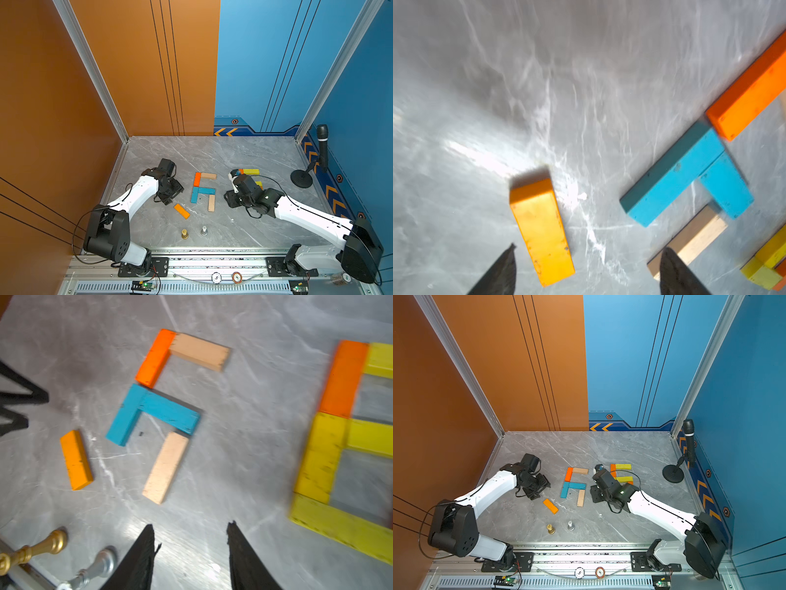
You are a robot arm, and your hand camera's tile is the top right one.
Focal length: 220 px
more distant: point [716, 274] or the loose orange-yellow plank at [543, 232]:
point [716, 274]
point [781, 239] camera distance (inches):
11.9
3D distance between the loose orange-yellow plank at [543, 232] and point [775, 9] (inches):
8.7
